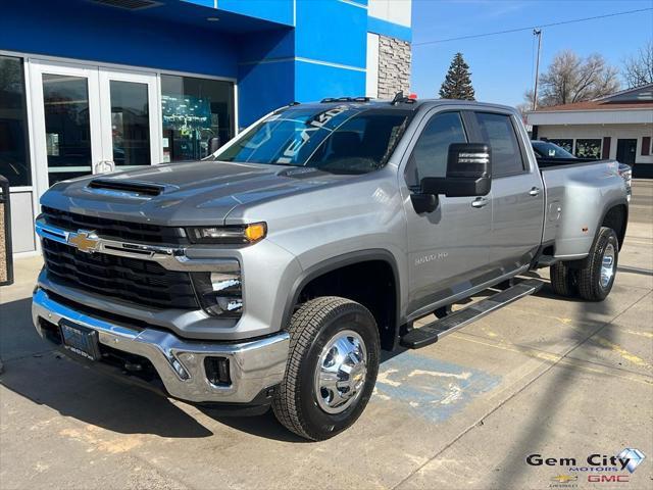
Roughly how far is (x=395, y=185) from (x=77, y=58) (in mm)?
6856

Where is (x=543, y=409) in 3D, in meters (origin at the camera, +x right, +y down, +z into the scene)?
(1.43, 1.09, 4.05)

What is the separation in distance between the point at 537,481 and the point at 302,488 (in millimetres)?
1243

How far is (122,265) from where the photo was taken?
3.22 meters

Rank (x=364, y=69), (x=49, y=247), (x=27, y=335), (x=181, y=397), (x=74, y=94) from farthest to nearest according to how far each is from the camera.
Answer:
(x=364, y=69)
(x=74, y=94)
(x=27, y=335)
(x=49, y=247)
(x=181, y=397)

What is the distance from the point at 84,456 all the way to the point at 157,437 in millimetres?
421

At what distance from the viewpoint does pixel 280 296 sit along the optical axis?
3043 millimetres

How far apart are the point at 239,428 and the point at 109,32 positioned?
24.5ft

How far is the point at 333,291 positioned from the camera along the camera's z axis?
3.90 m

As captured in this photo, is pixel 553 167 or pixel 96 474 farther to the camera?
pixel 553 167

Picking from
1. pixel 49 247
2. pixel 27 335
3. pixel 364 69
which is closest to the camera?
pixel 49 247

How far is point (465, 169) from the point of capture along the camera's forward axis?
12.4ft

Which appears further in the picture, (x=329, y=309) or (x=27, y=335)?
(x=27, y=335)

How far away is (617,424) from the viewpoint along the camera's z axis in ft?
12.7

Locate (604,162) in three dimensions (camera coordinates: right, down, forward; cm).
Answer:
(312, -92, 687)

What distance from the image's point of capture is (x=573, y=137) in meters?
43.2

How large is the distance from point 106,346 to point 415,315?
201cm

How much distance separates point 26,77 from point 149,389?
6762 mm

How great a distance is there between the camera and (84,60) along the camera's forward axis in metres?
8.95

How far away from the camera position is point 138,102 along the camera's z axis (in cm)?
988

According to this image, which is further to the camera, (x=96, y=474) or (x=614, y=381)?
(x=614, y=381)

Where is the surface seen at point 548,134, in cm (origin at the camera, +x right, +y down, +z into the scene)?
(1610, -803, 4441)

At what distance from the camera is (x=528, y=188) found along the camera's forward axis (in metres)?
5.26
